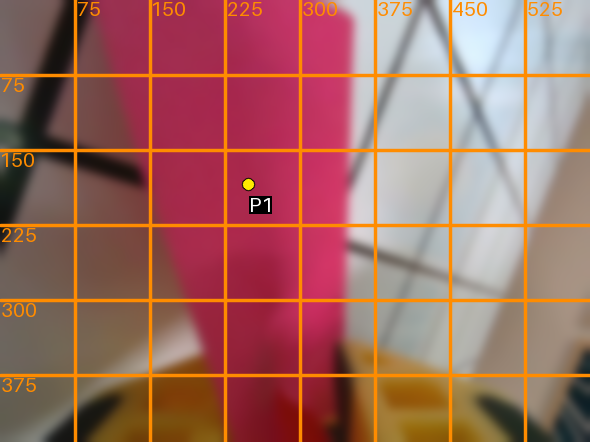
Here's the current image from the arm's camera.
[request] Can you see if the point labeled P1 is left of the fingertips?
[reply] yes
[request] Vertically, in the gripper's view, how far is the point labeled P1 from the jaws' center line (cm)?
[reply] I'd say 4.1 centimetres up.
